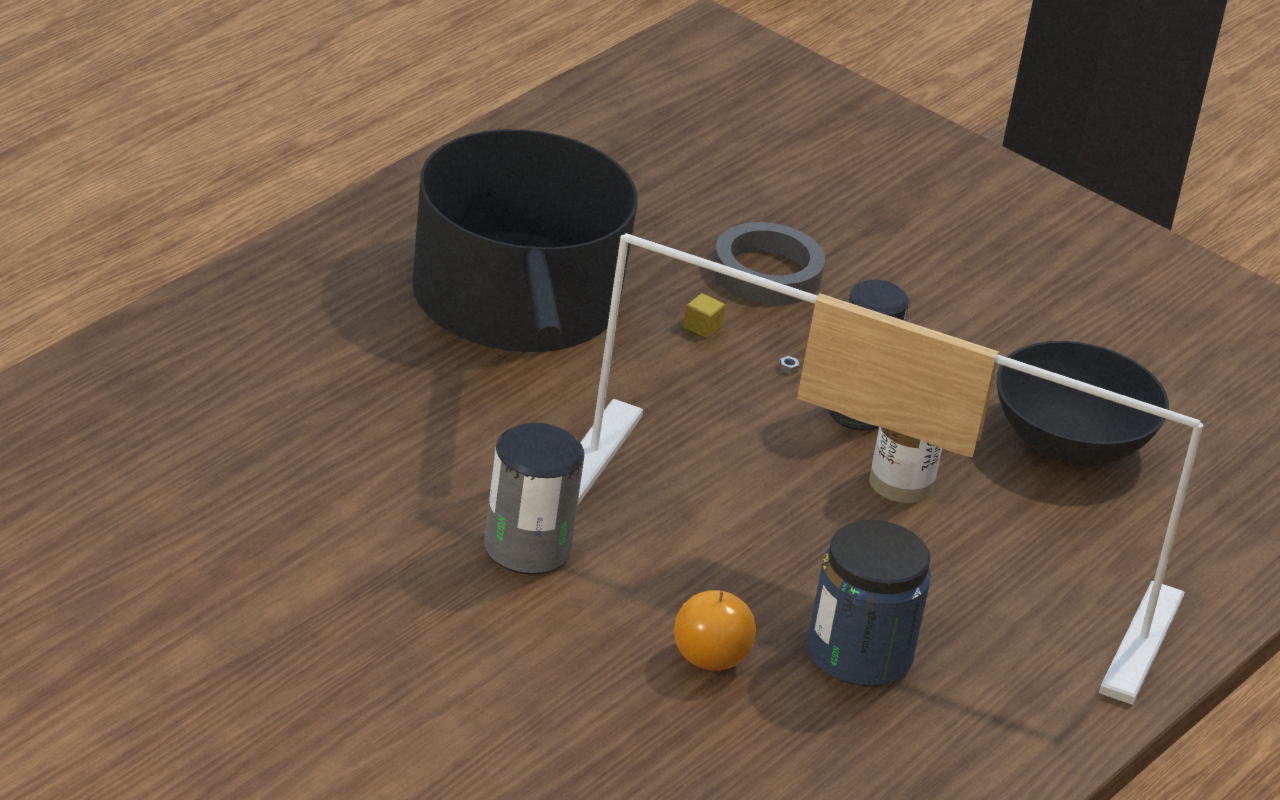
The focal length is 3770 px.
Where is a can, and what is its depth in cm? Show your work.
Pixel: (533, 498)
Edges: (522, 573), (544, 423)
Span in the image = sqrt((544 - 522)**2 + (573 - 423)**2) = 152 px
Actual span ~ 12.8 cm
Depth = focal length * actual span / span in the image = 3770 * 12.8 / 152 = 317.5 cm
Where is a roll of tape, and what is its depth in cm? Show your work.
Pixel: (773, 243)
Edges: (721, 234), (823, 267)
Span in the image = sqrt((823 - 721)**2 + (267 - 234)**2) = 107 px
Actual span ~ 10.3 cm
Depth = focal length * actual span / span in the image = 3770 * 10.3 / 107 = 362.9 cm
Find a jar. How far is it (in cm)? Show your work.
Pixel: (869, 603)
Edges: (854, 683), (886, 521)
Span in the image = sqrt((886 - 854)**2 + (683 - 521)**2) = 165 px
Actual span ~ 13.5 cm
Depth = focal length * actual span / span in the image = 3770 * 13.5 / 165 = 308.5 cm
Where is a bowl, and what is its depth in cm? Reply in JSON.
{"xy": [1076, 413], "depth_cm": 344.8}
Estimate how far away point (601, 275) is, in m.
3.414
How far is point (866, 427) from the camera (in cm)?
338.8
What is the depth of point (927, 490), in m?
3.316
